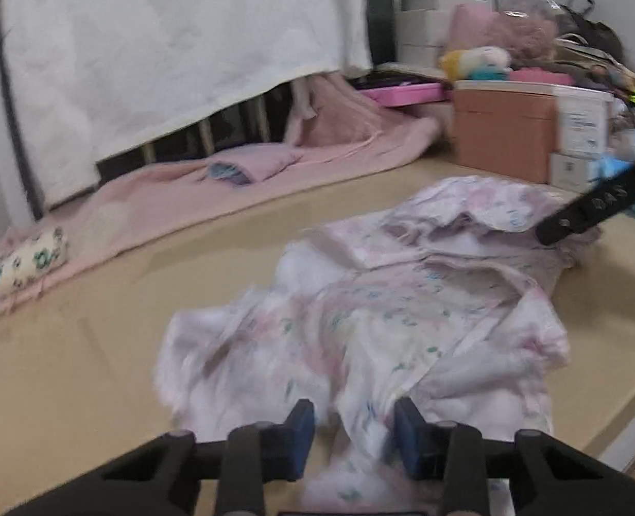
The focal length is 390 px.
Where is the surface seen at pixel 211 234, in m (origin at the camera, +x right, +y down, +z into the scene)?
(-0.133, -0.032, 0.473)

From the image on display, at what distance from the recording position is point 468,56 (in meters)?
0.534

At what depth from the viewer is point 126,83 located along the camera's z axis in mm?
642

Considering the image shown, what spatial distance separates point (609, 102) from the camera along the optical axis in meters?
0.388

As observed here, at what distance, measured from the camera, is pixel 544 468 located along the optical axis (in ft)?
0.208

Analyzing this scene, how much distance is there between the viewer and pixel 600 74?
1.800 ft

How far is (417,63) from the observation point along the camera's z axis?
0.795 meters

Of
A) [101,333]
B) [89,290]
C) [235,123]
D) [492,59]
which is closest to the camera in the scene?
[101,333]

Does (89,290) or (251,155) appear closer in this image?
(89,290)

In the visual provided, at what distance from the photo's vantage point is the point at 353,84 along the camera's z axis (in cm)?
78.8

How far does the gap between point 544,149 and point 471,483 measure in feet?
1.630

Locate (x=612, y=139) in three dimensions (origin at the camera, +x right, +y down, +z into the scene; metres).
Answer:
(0.439, -0.205, 0.444)

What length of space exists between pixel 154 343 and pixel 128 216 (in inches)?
13.45

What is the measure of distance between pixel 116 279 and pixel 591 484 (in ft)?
1.488

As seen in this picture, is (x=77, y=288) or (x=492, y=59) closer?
(x=77, y=288)

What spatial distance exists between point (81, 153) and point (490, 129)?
715 millimetres

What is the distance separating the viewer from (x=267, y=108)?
83.6 centimetres

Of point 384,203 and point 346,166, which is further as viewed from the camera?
point 346,166

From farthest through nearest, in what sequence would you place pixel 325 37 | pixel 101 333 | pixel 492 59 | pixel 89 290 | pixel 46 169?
1. pixel 325 37
2. pixel 46 169
3. pixel 492 59
4. pixel 89 290
5. pixel 101 333

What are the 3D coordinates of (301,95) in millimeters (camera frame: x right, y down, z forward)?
(-41, -350, 776)

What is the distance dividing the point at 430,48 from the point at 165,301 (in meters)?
0.755

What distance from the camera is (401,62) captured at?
33.61 inches

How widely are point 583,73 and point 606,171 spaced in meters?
0.194
